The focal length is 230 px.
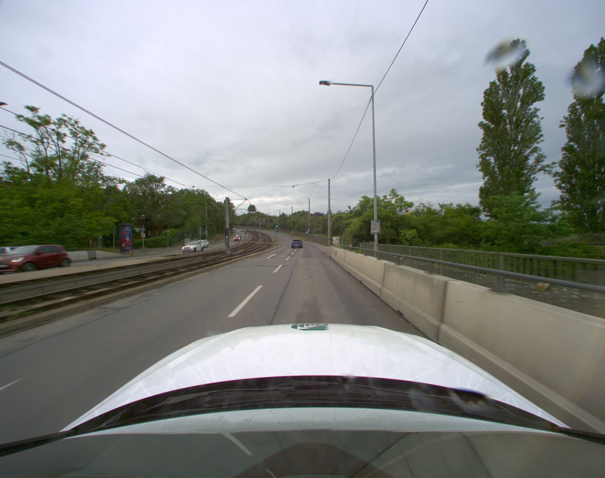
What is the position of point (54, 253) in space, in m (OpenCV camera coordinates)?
(-14.85, 0.92, 13.35)

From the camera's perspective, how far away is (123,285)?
7.52 metres

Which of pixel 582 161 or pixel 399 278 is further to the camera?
pixel 582 161

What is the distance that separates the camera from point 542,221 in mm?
21576

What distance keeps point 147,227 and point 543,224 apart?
72.1m

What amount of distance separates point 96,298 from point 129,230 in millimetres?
32448

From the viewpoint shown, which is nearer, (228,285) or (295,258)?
(228,285)

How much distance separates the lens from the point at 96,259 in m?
22.4

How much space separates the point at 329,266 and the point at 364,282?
4.87 m

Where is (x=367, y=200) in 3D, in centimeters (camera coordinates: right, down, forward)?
(570, -341, 2129)

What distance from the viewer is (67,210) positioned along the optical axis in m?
23.5

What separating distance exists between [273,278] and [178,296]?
3.42 meters

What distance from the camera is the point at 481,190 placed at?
3194 centimetres

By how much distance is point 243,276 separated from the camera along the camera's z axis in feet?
30.7

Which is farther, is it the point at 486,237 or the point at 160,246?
the point at 160,246

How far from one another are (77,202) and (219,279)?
24.5 meters

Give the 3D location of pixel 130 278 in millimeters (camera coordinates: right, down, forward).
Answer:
(-7533, 1709, 9667)

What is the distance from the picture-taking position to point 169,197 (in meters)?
56.2

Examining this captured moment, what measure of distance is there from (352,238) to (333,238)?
12989 millimetres

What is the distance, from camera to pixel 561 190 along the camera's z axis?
31.6 metres

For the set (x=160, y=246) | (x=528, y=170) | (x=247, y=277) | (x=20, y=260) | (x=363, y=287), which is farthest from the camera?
(x=160, y=246)

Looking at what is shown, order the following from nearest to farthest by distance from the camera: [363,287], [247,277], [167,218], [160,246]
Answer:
[363,287], [247,277], [160,246], [167,218]

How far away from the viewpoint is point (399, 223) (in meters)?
23.8
